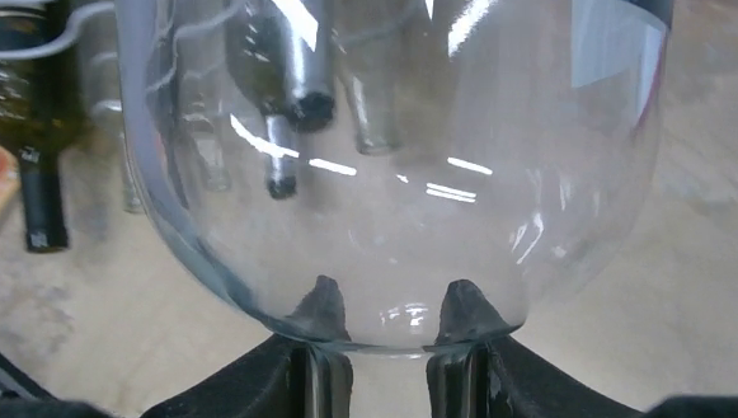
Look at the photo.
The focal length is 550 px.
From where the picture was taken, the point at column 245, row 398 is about 8 centimetres away.
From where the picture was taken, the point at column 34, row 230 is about 42 centimetres away.
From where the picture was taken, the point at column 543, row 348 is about 33 centimetres away.
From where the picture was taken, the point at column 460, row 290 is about 10 centimetres away.
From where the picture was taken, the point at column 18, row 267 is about 50 centimetres away.
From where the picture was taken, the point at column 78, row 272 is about 47 centimetres away.
